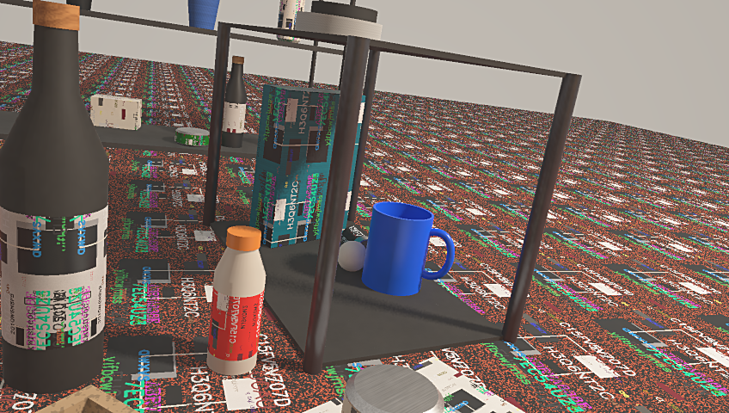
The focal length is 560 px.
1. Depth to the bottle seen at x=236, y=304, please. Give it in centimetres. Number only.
49.2
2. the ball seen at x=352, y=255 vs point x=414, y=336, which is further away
ball seen at x=352, y=255
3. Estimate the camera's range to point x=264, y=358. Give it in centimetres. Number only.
54.7
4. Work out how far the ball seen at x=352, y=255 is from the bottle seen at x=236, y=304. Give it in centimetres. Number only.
28.4
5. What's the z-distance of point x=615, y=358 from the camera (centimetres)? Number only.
66.0
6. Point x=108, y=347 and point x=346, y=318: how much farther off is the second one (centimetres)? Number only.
11.7
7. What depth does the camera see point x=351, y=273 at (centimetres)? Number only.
77.6
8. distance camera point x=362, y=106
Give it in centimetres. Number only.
87.5
